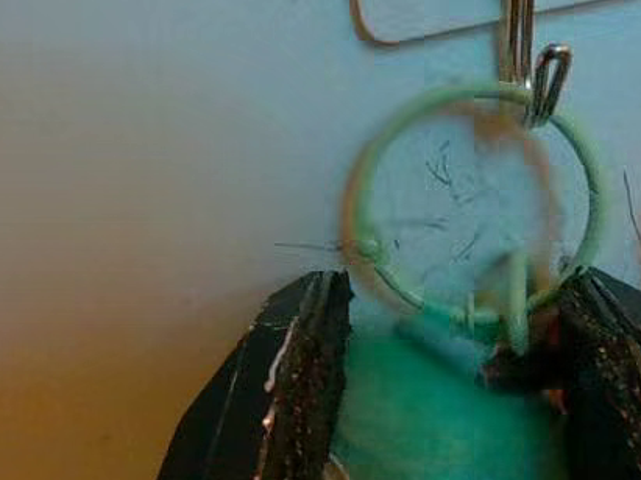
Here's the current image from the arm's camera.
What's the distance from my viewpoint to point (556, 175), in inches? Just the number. 4.1
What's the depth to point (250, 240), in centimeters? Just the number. 10.7
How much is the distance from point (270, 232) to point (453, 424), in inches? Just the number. 1.7
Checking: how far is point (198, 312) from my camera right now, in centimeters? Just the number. 11.1
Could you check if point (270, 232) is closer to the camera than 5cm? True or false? false
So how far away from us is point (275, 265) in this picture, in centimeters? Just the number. 10.9
